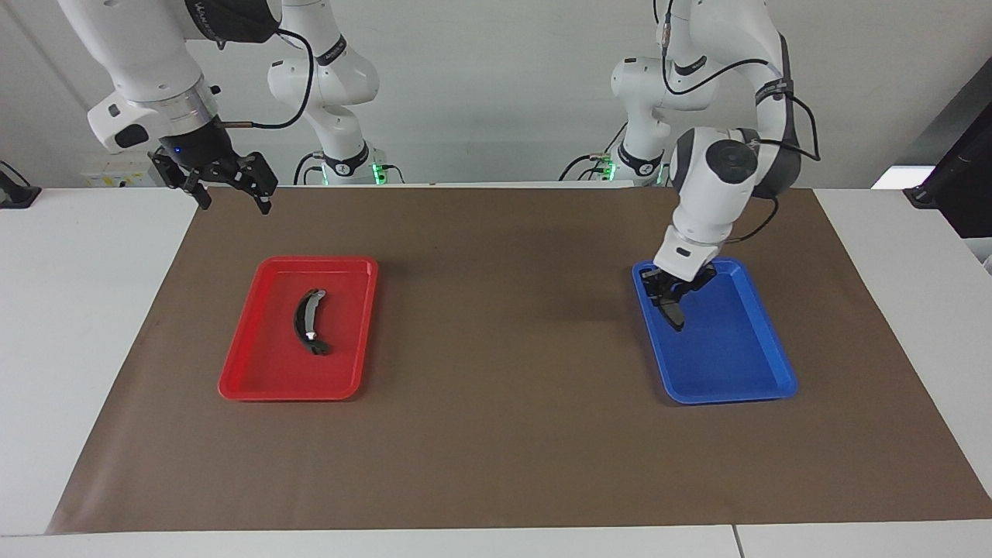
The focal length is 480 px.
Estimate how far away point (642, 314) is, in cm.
101.1
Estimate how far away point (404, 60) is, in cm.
161.3
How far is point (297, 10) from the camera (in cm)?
95.6
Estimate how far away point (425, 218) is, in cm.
117.6
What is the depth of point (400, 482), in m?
0.82
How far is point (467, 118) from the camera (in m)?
1.81
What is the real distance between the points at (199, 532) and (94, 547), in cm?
15.8
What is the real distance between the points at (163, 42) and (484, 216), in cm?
76.9
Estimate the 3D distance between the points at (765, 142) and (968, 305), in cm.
80.8
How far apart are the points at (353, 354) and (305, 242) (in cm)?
34.3
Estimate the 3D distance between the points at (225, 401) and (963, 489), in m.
1.34
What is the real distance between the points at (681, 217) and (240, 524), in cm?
85.8
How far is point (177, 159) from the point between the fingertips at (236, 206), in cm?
13.2
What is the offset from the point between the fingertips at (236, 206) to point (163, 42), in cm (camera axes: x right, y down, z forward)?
5.1, -13.3, -23.0
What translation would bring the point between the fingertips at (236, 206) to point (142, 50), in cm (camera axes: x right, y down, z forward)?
3.7, -11.9, -24.1
